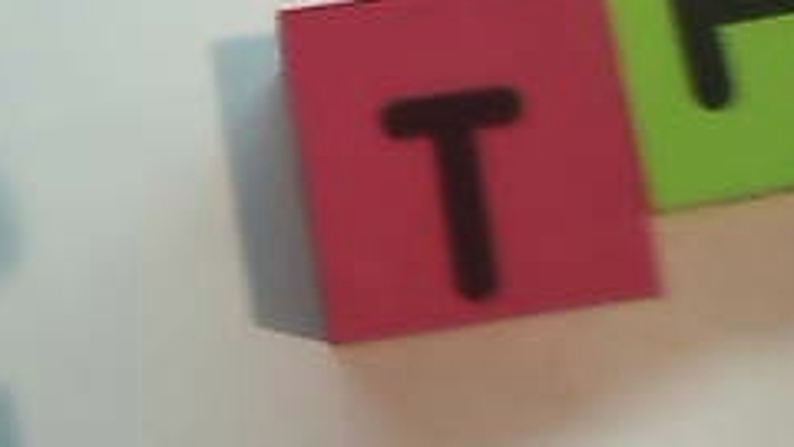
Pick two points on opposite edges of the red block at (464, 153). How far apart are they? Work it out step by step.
True size ~ 5.0 cm
Opposite edges: (305, 179), (628, 127)
Size in the image = sqrt((628 - 305)**2 + (179 - 127)**2) = 327 px
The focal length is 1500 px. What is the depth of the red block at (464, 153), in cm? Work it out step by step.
Depth = focal length * true size / size in the image = 1500 * 5.0 / 327 = 22.9 cm
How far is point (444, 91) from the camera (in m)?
0.23
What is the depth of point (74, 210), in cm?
27.7
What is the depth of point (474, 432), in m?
0.27
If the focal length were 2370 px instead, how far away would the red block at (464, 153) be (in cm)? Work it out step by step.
Depth = focal length * true size / size in the image = 2370 * 5.0 / 327 = 36.2 cm
